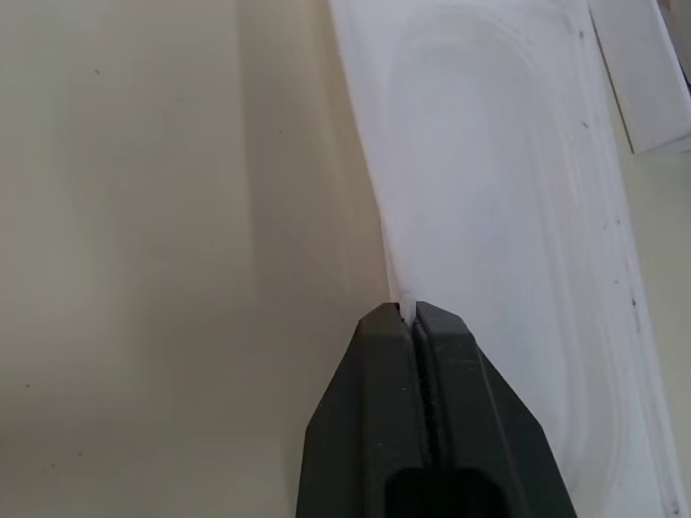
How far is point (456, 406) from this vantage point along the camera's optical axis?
0.206 feet

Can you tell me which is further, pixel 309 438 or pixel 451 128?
pixel 451 128

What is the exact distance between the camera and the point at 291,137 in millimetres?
116

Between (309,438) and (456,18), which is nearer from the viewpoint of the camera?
(309,438)

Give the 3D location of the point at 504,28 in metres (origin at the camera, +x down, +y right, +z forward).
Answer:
(-0.068, 0.047, 0.144)

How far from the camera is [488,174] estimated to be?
0.13 m

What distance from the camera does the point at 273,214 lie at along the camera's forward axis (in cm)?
11.0

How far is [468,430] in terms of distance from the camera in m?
0.06

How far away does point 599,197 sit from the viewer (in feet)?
0.49

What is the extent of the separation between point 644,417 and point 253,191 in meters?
0.12

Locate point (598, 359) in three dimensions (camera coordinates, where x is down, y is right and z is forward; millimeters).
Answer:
(28, 70, 133)

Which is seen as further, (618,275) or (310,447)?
(618,275)

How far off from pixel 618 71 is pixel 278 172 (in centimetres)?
13.5

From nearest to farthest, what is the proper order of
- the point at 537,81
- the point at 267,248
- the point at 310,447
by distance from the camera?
the point at 310,447 → the point at 267,248 → the point at 537,81

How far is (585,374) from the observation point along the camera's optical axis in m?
0.13

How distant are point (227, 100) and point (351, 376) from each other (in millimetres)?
74

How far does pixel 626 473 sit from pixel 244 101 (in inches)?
5.32

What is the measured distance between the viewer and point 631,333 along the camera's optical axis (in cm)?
13.9

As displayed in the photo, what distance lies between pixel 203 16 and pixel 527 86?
0.302 feet

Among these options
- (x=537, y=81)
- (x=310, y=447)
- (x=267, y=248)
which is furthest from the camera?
(x=537, y=81)

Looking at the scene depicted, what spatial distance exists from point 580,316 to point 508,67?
7.5 centimetres

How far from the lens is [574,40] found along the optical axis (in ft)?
0.53

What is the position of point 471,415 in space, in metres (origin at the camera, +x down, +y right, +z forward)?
(0.020, 0.016, 0.062)
